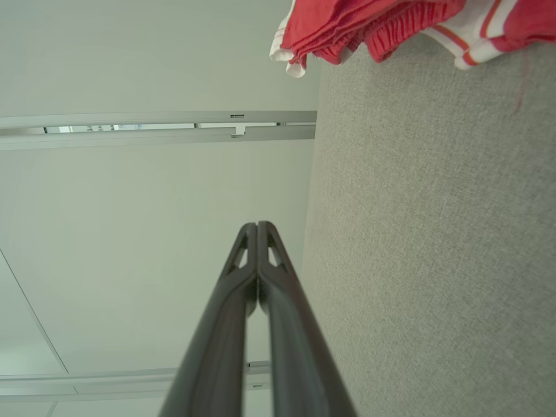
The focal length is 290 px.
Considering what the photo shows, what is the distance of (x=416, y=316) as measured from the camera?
220 millimetres

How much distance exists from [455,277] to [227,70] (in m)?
0.655

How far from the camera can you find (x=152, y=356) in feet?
3.482

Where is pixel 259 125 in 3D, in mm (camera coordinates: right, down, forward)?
(-49, -214, 735)

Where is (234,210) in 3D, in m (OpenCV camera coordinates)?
(-0.128, 0.006, 0.836)

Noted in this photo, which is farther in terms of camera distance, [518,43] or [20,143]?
[20,143]

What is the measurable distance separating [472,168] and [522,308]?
74mm

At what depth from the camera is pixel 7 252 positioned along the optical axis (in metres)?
0.765

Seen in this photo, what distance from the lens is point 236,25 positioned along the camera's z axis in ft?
2.078

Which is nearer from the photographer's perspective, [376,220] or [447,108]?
[447,108]

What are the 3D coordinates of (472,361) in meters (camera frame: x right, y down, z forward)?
(0.114, 0.090, 0.178)

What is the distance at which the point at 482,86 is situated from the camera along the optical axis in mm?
156

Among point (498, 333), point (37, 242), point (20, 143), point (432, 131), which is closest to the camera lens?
point (498, 333)

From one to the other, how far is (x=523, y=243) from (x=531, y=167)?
3.6 centimetres

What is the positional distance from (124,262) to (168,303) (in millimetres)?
215

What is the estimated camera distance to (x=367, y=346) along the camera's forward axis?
295 mm

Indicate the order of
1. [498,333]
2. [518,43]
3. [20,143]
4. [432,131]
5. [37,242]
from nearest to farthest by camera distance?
[518,43]
[498,333]
[432,131]
[20,143]
[37,242]

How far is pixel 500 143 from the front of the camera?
0.150 meters

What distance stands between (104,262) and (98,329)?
1.029ft

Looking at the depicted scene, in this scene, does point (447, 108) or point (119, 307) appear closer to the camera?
point (447, 108)

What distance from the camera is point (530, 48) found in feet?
0.434

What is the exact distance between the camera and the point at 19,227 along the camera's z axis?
0.734 meters

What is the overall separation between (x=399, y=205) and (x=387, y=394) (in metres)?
0.172
